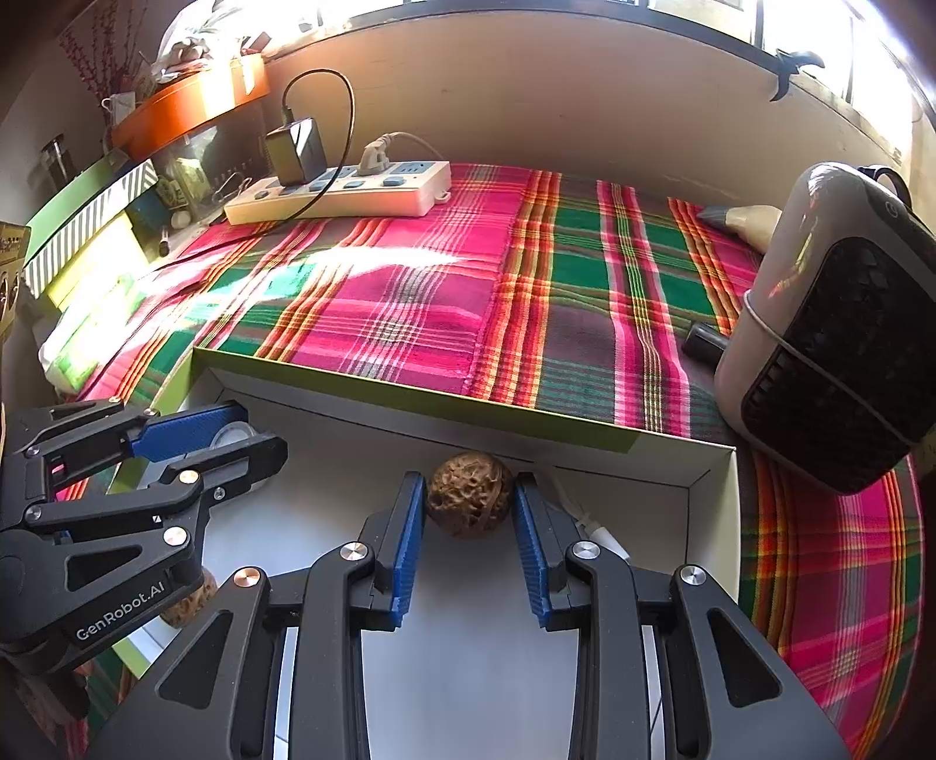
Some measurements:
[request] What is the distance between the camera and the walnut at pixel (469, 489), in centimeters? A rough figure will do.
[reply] Its depth is about 11 cm.
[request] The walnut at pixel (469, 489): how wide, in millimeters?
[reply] Around 26 mm across.
